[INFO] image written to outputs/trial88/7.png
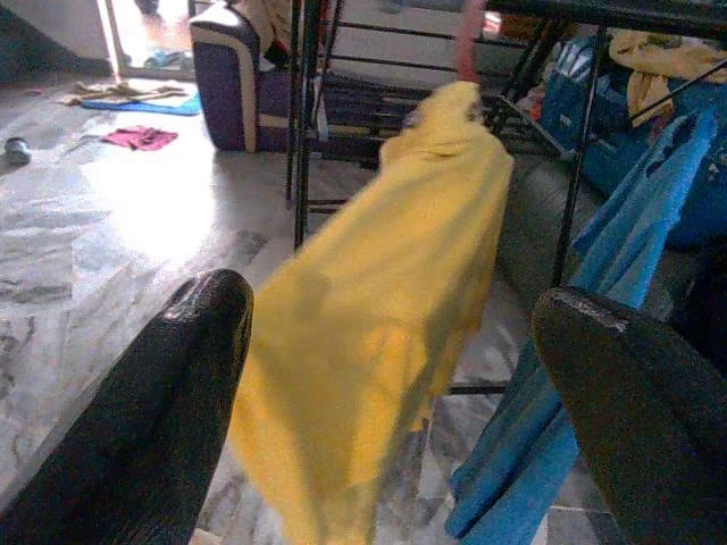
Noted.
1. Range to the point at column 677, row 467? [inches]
Close to 2.5 inches.
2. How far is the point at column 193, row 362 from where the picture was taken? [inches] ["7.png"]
Roughly 2.7 inches.
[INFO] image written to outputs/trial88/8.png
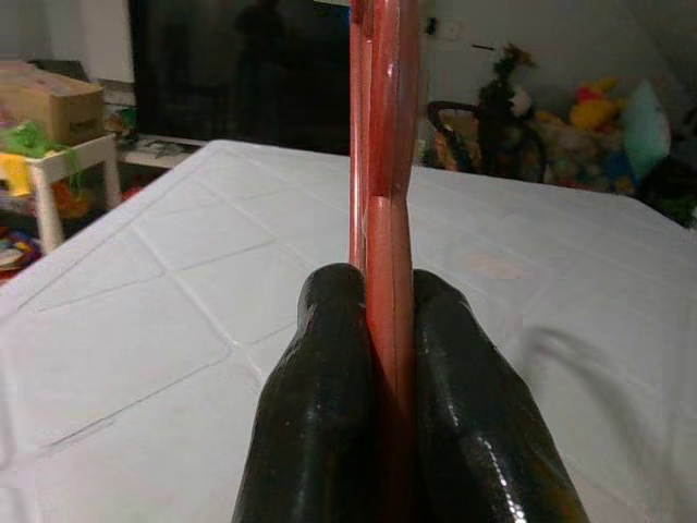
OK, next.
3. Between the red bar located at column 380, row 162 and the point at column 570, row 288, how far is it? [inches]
Close to 15.6 inches.
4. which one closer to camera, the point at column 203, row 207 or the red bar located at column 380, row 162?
It looks like the red bar located at column 380, row 162 is nearer.
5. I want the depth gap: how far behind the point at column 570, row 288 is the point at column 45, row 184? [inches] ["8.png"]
Looks like 43.3 inches.
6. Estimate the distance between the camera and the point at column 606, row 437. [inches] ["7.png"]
The depth is 3.1 inches.
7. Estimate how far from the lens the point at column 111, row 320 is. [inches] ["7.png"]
Roughly 42.4 inches from the viewpoint.
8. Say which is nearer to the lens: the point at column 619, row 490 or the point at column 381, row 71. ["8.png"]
Pretty sure it's the point at column 381, row 71.
